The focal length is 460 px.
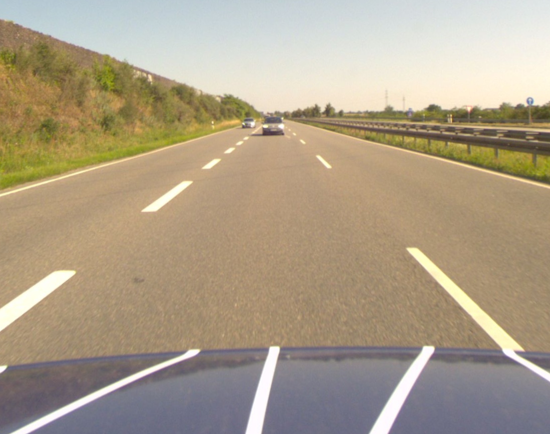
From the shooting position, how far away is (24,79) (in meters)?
22.2

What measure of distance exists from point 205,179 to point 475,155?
30.4 feet

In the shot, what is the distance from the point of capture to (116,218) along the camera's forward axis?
801 cm

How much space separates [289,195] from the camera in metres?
9.51

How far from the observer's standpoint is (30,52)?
23.8 metres

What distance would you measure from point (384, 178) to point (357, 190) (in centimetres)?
182

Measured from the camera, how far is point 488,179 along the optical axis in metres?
10.7

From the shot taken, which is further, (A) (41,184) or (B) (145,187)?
(A) (41,184)

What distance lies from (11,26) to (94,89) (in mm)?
7239

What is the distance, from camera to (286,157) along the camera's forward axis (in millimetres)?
17373

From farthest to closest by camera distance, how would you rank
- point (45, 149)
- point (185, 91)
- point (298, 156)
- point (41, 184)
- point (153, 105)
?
point (185, 91)
point (153, 105)
point (45, 149)
point (298, 156)
point (41, 184)

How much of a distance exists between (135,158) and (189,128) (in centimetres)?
2758

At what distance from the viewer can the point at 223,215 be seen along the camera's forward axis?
799cm

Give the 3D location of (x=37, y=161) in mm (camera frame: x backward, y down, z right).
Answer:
(-17605, -2214, -9245)

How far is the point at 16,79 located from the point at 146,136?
11.0 metres

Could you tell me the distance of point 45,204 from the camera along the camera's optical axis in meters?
9.64

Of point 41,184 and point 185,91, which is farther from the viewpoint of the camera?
point 185,91

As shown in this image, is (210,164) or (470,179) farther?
(210,164)

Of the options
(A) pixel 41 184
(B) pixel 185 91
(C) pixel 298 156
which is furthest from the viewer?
(B) pixel 185 91

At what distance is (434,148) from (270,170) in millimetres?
8585

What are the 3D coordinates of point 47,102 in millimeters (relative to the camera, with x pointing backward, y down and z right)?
(-23266, -6062, -12018)

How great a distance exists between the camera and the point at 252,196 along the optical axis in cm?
965

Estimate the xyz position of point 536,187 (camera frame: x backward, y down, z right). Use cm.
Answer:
(-953, -66, 541)
